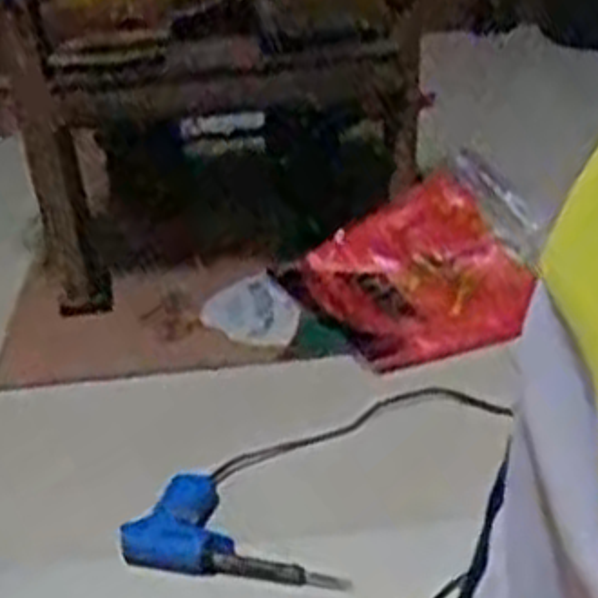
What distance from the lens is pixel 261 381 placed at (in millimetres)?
1339

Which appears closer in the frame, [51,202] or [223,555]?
[223,555]

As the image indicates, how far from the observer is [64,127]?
1.300m

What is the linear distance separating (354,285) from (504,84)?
0.260m

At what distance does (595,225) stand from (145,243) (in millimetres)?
1263

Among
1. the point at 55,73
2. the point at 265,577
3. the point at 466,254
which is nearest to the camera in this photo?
the point at 265,577

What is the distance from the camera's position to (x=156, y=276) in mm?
1453

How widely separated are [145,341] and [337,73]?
40.6 cm

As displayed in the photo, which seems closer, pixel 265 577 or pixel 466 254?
pixel 265 577

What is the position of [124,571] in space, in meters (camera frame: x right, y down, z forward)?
(-0.133, 0.206, 1.010)

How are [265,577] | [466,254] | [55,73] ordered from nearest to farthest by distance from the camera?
[265,577] < [55,73] < [466,254]

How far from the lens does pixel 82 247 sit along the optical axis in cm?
142.5

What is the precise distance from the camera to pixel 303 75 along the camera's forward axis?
4.807 feet

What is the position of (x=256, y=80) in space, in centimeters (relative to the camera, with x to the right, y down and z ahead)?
(-4.3, -22.1, 140.1)

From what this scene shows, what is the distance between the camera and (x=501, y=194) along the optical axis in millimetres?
1413

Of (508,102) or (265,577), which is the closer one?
(265,577)

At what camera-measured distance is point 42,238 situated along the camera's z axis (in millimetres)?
1477

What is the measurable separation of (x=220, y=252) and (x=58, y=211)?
0.269 meters

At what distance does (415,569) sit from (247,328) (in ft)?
1.617

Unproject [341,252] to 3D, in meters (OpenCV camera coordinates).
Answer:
(0.045, -0.048, 1.436)

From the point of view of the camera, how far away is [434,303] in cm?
132.2

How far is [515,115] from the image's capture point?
142.5 centimetres

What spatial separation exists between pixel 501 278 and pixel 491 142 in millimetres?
152
